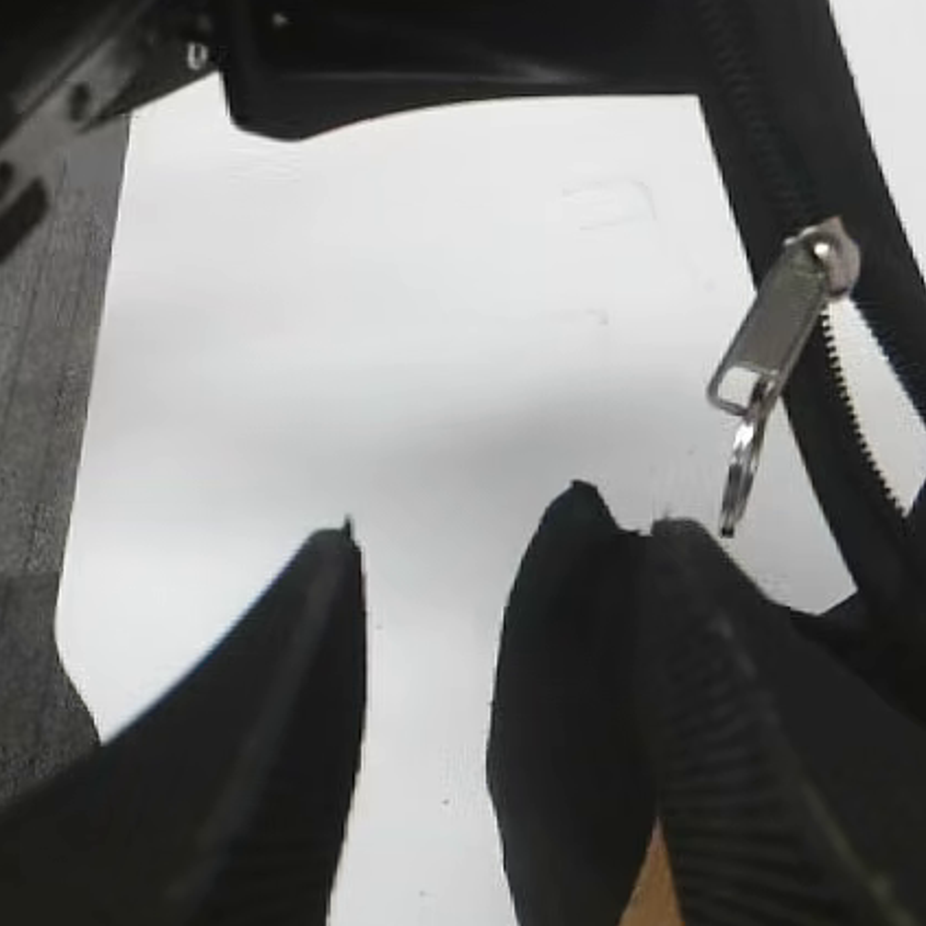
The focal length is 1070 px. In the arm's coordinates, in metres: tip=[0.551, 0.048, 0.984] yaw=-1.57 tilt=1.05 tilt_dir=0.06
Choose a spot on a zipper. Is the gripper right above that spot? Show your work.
Zipper: pixel (773, 344)
Spot straight below the gripper: (554, 866)
Error right in the picture ≈ 0.036 m
Error up in the picture ≈ 0.039 m
Picture right, in the arm's axes = (cos(yaw), sin(yaw)) = (cos(-1.57), sin(-1.57)) = (0.001, -1.000)
Picture up, in the arm's axes = (-sin(yaw), cos(yaw)) = (1.000, 0.001)
Move = error right · picture right + error up · picture up = 0.036 · (0.001, -1.000) + 0.039 · (1.000, 0.001) = (0.039, -0.036) m
Target = tip + move = (0.551, 0.048) + (0.039, -0.036) = (0.590, 0.012) m
Distance to move = √(0.039² + (-0.036)²) = 0.053 m
Lined up (within 0.02 m)? 0.053 ≥ 0.02, so no
